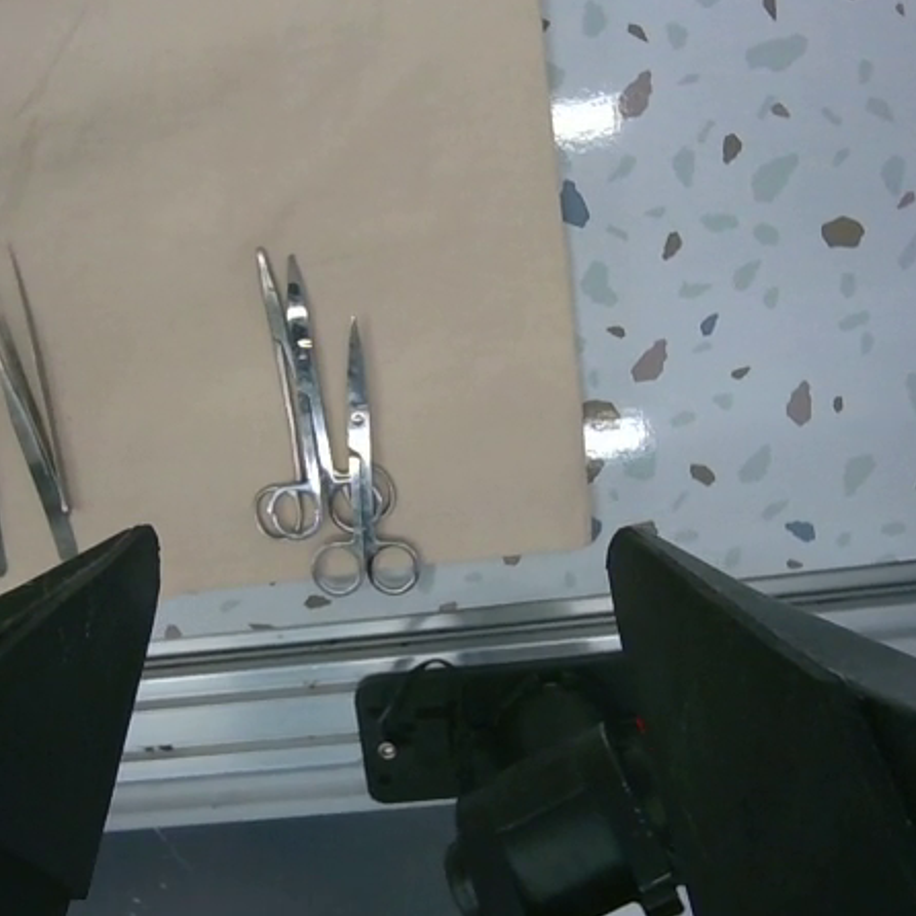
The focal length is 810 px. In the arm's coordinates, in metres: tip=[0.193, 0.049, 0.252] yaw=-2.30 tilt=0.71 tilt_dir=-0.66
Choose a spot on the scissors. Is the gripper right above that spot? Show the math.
Scissors: pixel (385, 559)
Where the gripper would land: (418, 400)
Offset right in the image ≈ -0.016 m
Offset up in the image ≈ -0.080 m
Image right, in the arm's axes = (cos(yaw), sin(yaw)) = (cos(-2.30), sin(-2.30)) = (-0.666, -0.746)
Image up, in the arm's axes = (-sin(yaw), cos(yaw)) = (0.746, -0.666)
Move = offset right * image right + offset up * image up = -0.016 * (-0.666, -0.746) + (-0.080) * (0.746, -0.666) = (-0.049, 0.065) m
New position = tip + move = (0.193, 0.049) + (-0.049, 0.065) = (0.144, 0.114) m
Distance to move = sqrt((-0.049)^2 + 0.065^2) = 0.081 m
Lined up (within 0.02 m)? 0.081 >= 0.02, so no
